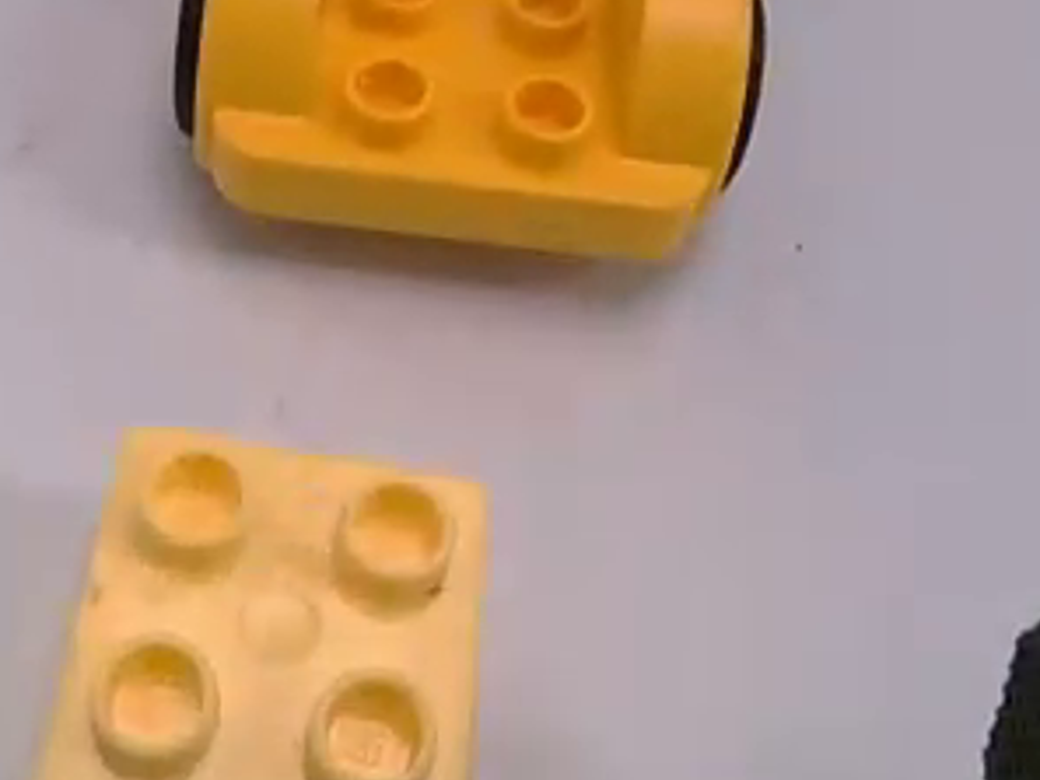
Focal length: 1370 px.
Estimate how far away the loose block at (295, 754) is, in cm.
9.9
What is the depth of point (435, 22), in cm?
14.8
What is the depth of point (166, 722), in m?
0.100
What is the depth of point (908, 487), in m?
0.141
